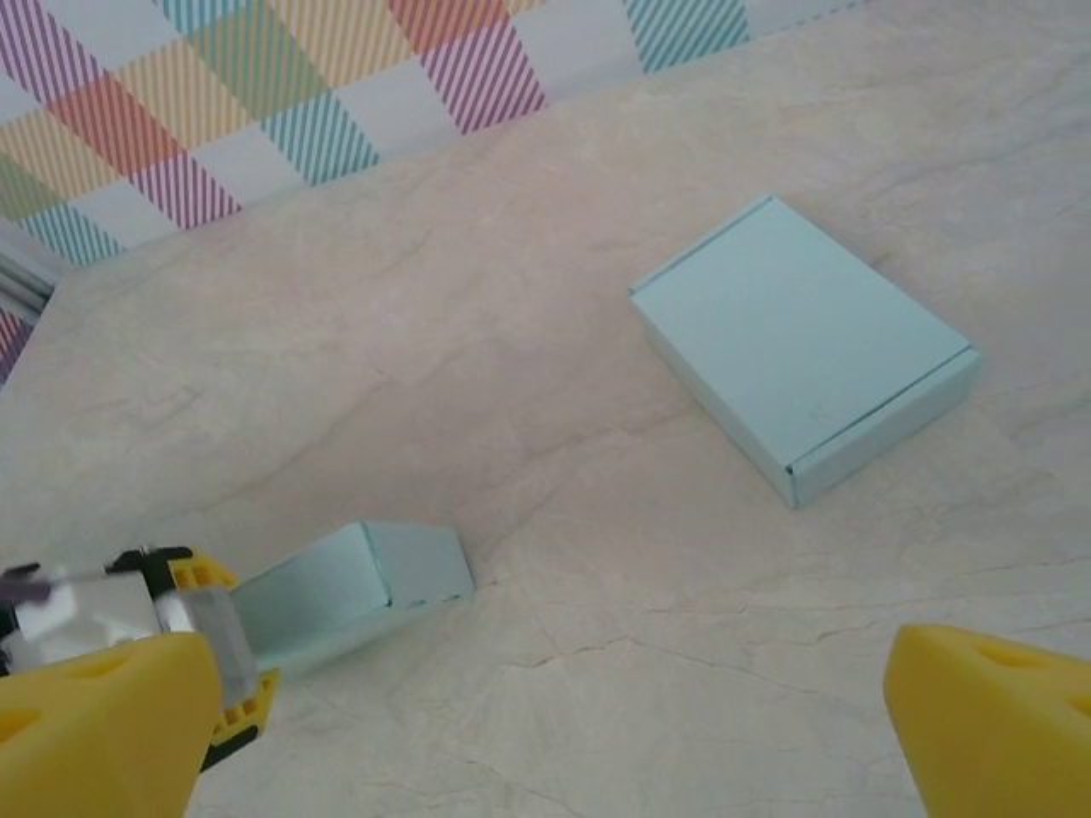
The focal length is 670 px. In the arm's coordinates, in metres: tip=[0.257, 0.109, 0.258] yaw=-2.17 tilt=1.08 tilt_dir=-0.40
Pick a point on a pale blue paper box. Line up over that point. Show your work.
Pale blue paper box: at (805, 353)
Going straight down, the gripper lands at: (757, 786)
Gap right in the image ≈ 0.062 m
Gap up in the image ≈ 0.183 m
Image right, in the arm's axes = (cos(yaw), sin(yaw)) = (cos(-2.17), sin(-2.17)) = (-0.564, -0.826)
Image up, in the arm's axes = (-sin(yaw), cos(yaw)) = (0.826, -0.564)
Move = gap right × image right + gap up × image up = 0.062 × (-0.564, -0.826) + 0.183 × (0.826, -0.564) = (0.116, -0.154) m
New position = tip + move = (0.257, 0.109) + (0.116, -0.154) = (0.373, -0.045) m
Length of the move = √(0.116² + (-0.154)²) = 0.193 m
Already lined up (within 0.02 m)? 0.193 ≥ 0.02, so no
